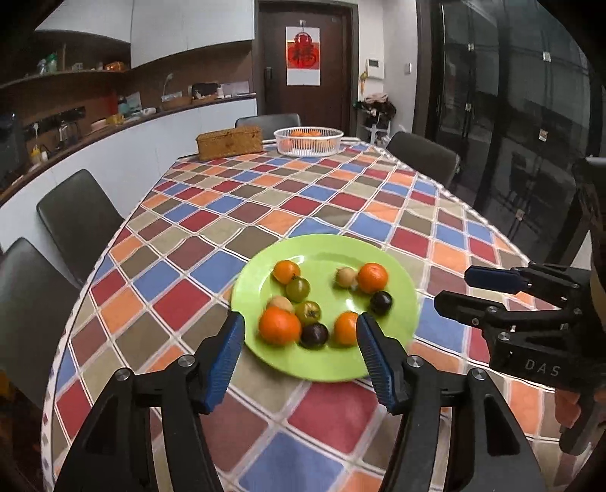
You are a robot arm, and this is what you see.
| pixel (x=222, y=290) distance to camera | 0.292 m. |
| pixel (x=389, y=84) depth (from camera) | 1.643 m. |
| pixel (x=149, y=184) depth from viewpoint | 1.412 m. |
| pixel (x=186, y=331) depth | 0.241 m. |
